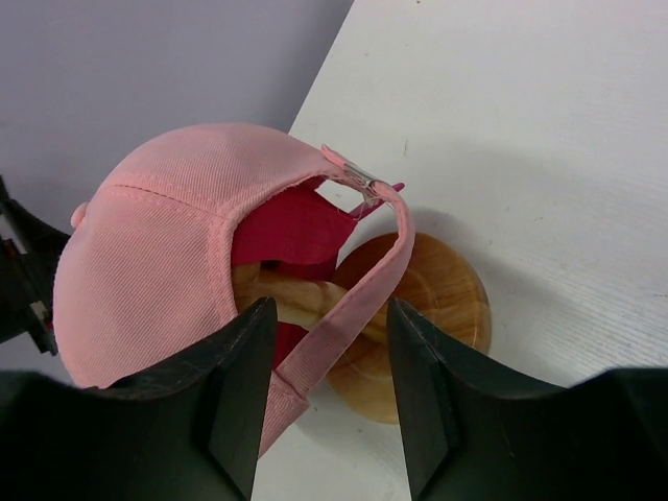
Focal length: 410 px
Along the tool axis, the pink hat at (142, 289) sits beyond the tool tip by 0.4 in.
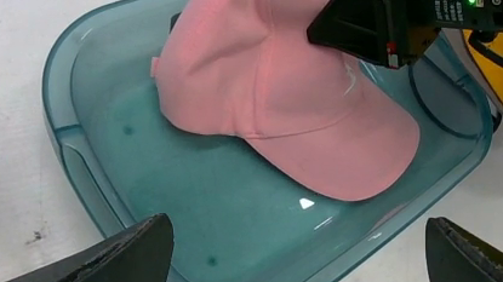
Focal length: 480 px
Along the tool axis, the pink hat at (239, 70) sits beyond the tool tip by 8.5 in.
